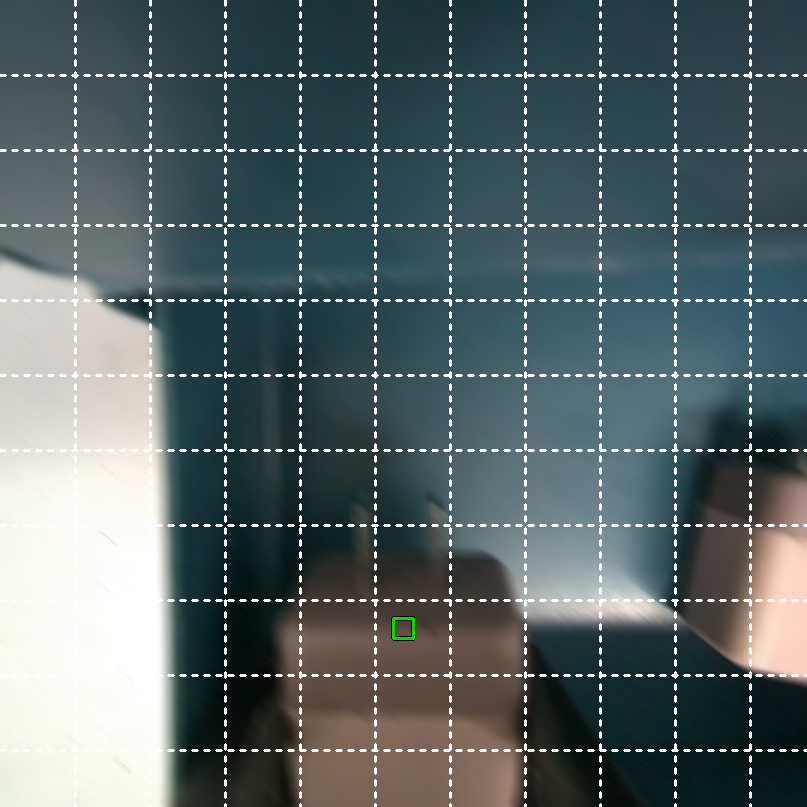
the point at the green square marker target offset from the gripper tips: 0.2 cm right, 2.4 cm up, 1.2 cm back
